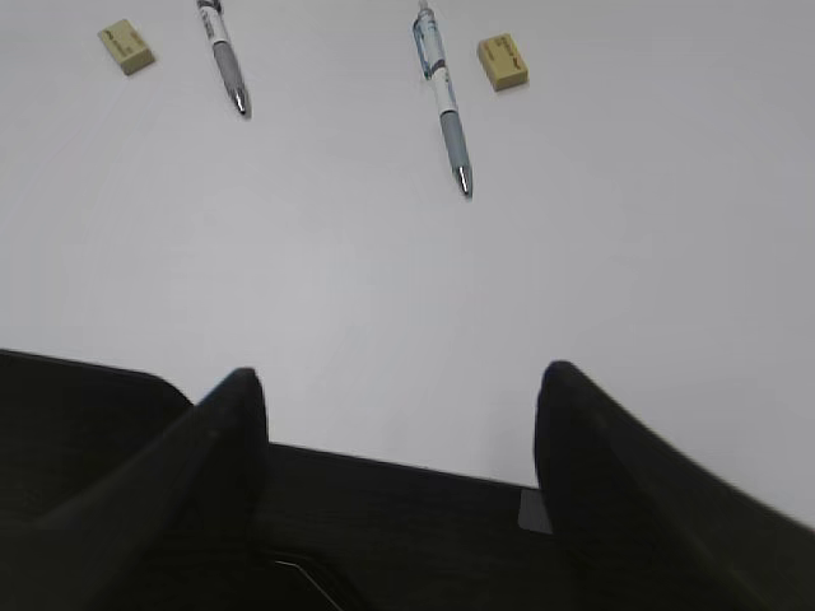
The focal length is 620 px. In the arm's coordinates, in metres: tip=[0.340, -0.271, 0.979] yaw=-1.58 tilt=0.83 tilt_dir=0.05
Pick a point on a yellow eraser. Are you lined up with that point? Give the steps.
Yellow eraser: pixel (499, 56)
Going straight down, the gripper lands at: (433, 528)
Gap right in the picture: about 0.053 m
Gap up in the picture: about 0.251 m
Picture right, in the arm's axes = (cos(yaw), sin(yaw)) = (cos(-1.58), sin(-1.58)) = (-0.009, -1.000)
Picture up, in the arm's axes = (-sin(yaw), cos(yaw)) = (1.000, -0.009)
Move = gap right * picture right + gap up * picture up = 0.053 * (-0.009, -1.000) + 0.251 * (1.000, -0.009) = (0.251, -0.055) m
Goal = tip + move = (0.340, -0.271) + (0.251, -0.055) = (0.591, -0.326) m
Length of the move = sqrt(0.251^2 + (-0.055)^2) = 0.257 m
Lined up (within 0.02 m)? 0.257 >= 0.02, so no
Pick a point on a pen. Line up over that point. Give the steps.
Pen: pixel (425, 31)
Going straight down, the gripper lands at: (433, 528)
Gap right in the picture: about 0.007 m
Gap up in the picture: about 0.276 m
Picture right, in the arm's axes = (cos(yaw), sin(yaw)) = (cos(-1.58), sin(-1.58)) = (-0.009, -1.000)
Picture up, in the arm's axes = (-sin(yaw), cos(yaw)) = (1.000, -0.009)
Move = gap right * picture right + gap up * picture up = 0.007 * (-0.009, -1.000) + 0.276 * (1.000, -0.009) = (0.276, -0.009) m
Goal = tip + move = (0.340, -0.271) + (0.276, -0.009) = (0.616, -0.280) m
Length of the move = sqrt(0.276^2 + (-0.009)^2) = 0.276 m
Lined up to begin with (within 0.02 m)? 0.276 >= 0.02, so no
